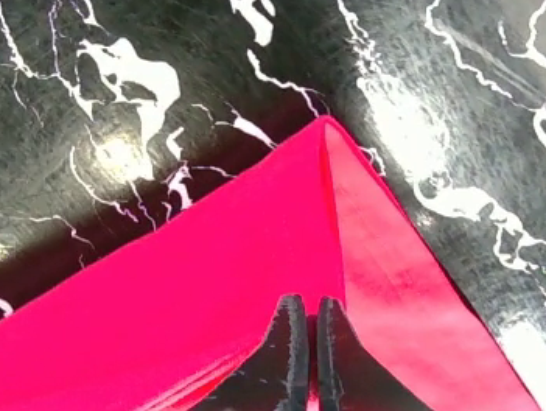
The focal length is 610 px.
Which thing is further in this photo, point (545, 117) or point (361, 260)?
point (361, 260)

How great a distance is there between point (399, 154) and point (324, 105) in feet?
0.122

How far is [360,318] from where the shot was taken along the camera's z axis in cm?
27.4

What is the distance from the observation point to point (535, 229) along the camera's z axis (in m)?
0.260

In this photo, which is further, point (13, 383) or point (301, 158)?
point (13, 383)

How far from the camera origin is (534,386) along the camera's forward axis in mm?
297

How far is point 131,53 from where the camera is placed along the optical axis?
23.8 cm

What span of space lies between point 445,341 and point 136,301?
0.143m

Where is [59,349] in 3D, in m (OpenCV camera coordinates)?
(-0.095, 0.065, 0.278)

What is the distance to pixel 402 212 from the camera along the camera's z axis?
0.260m

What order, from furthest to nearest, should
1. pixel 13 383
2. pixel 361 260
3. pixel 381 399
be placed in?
pixel 13 383 > pixel 361 260 > pixel 381 399

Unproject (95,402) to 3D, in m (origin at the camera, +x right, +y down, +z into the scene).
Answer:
(-0.078, 0.087, 0.271)

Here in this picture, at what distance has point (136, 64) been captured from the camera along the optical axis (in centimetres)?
24.0

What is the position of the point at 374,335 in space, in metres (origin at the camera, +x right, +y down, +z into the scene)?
(0.047, 0.060, 0.277)

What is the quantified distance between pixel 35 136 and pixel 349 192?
129 millimetres

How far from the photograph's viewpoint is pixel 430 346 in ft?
0.920

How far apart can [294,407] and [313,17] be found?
0.176m

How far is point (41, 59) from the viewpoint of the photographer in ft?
0.790

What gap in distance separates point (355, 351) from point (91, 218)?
0.616 feet

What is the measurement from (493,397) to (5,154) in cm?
25.1

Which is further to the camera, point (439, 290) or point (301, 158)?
point (439, 290)

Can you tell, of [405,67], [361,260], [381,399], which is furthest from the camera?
[361,260]

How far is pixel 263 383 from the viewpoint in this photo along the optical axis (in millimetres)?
92
